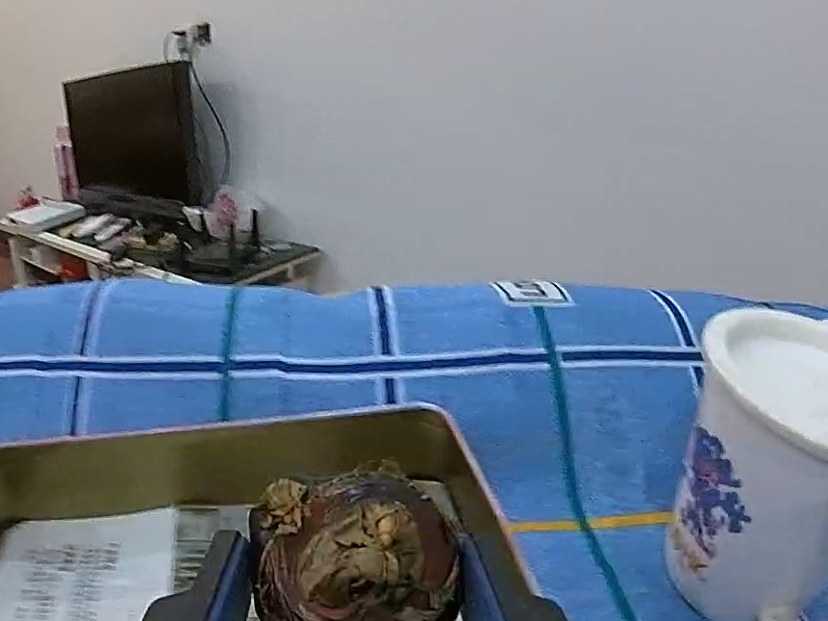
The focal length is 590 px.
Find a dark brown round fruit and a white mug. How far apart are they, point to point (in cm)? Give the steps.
Dark brown round fruit: pixel (356, 584), depth ~ 10.1 cm
White mug: pixel (787, 483), depth ~ 14.1 cm
Gap in the image plane ~ 13.1 cm
Depth gap = 14.1 - 10.1 = 4.0 cm
Straight-line distance = sqrt(gap in the image plane**2 + depth gap**2) = sqrt(13.1**2 + 4.0**2) = 13.7 cm
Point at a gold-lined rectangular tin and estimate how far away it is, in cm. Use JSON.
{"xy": [190, 464], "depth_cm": 23.1}
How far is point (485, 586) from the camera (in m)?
0.10
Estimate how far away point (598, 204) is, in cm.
103.6
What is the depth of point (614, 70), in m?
0.89
